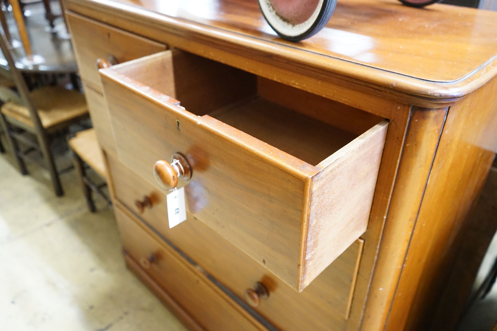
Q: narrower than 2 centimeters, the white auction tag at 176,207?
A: no
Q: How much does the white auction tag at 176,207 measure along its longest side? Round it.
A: ~6 centimeters
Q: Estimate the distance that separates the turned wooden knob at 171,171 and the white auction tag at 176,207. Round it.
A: ~10 centimeters
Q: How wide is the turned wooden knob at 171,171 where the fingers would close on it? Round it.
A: ~5 centimeters
